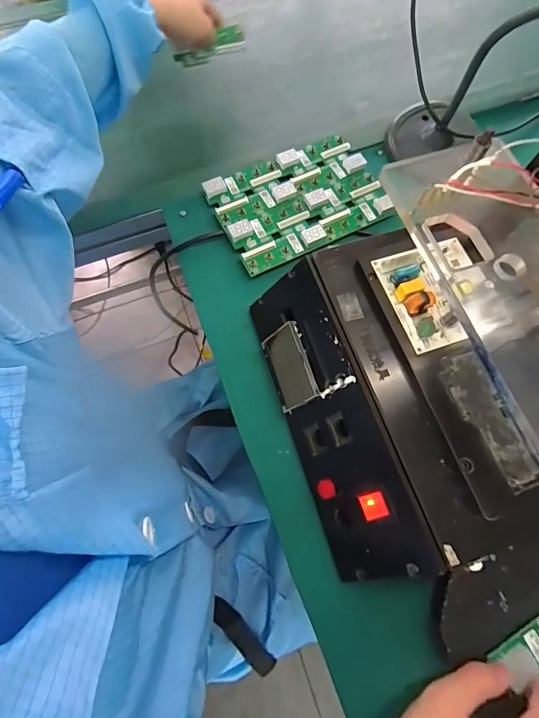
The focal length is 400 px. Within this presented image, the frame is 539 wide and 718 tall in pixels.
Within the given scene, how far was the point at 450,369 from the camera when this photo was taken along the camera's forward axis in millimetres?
325

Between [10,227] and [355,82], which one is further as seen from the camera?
[355,82]

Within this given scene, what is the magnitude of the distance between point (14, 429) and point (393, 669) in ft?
1.043

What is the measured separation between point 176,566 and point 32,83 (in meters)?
0.407

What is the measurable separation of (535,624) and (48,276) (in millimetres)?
476

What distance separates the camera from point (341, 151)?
1.587ft

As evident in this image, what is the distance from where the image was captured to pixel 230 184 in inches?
18.09

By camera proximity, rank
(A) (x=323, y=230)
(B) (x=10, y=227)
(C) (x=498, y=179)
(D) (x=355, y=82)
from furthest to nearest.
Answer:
(D) (x=355, y=82)
(A) (x=323, y=230)
(B) (x=10, y=227)
(C) (x=498, y=179)

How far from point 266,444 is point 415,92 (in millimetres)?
505

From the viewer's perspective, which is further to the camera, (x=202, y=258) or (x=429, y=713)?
(x=202, y=258)

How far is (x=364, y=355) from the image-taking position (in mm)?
333

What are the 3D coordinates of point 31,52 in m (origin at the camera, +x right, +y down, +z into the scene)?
(-0.195, -0.252, 0.292)

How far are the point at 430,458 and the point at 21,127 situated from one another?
404 mm

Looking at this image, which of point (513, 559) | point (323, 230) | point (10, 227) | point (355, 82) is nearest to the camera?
point (10, 227)

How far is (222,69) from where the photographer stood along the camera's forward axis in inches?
19.95

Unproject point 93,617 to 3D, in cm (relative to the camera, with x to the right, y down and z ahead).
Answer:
(-8.4, 12.0, 20.6)

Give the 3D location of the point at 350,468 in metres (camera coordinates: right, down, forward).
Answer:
(0.066, 0.085, 0.344)

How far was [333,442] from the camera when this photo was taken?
0.359 metres

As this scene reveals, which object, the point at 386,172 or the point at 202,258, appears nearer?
the point at 386,172

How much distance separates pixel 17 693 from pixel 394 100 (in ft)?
2.172

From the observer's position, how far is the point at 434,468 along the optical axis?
1.018 feet

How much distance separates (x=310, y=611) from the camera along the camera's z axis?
353 mm

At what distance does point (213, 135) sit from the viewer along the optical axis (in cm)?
51.2
